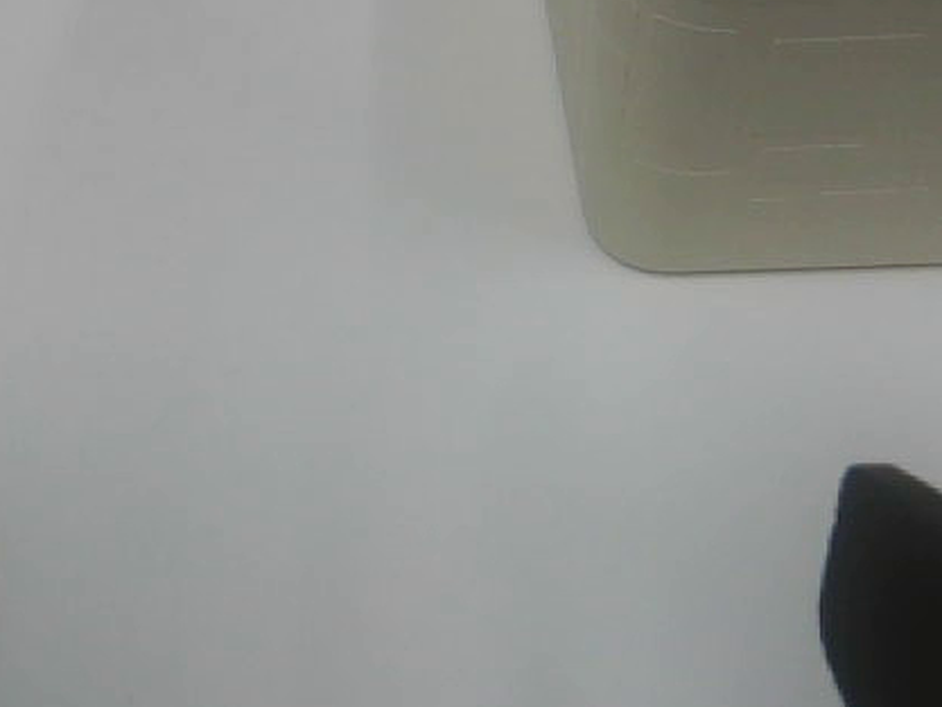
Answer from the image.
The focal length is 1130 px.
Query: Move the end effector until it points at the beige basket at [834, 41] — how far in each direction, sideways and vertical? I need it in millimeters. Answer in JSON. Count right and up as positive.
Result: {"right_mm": 139, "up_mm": 7}
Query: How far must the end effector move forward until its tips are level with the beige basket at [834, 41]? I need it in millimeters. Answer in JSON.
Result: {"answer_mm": 249}
